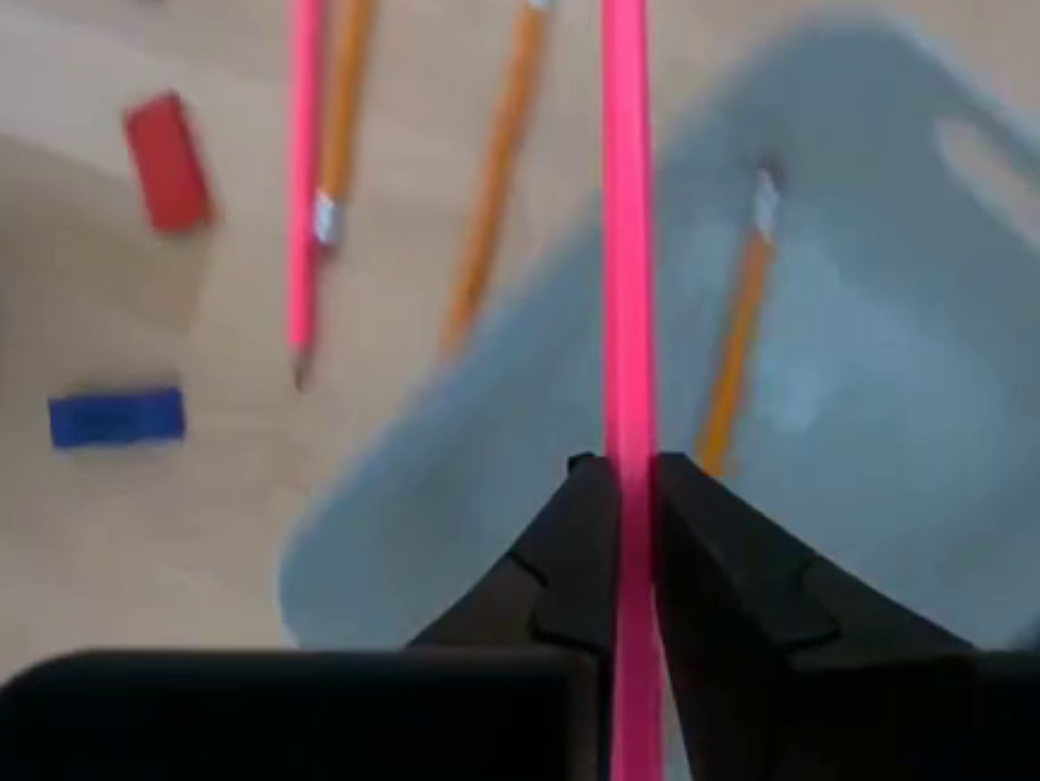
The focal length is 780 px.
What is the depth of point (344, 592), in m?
0.262
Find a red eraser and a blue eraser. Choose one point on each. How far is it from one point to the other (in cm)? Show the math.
Red eraser: pixel (166, 164), depth ~ 27.2 cm
Blue eraser: pixel (116, 419), depth ~ 27.5 cm
Difference across the image ~ 9.2 cm
Depth difference = 27.5 - 27.2 = 0.3 cm
Distance = sqrt(difference across the image**2 + depth difference**2) = sqrt(9.2**2 + 0.3**2) = 9.2 cm
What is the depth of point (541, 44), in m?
0.252
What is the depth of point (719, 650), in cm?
7.2
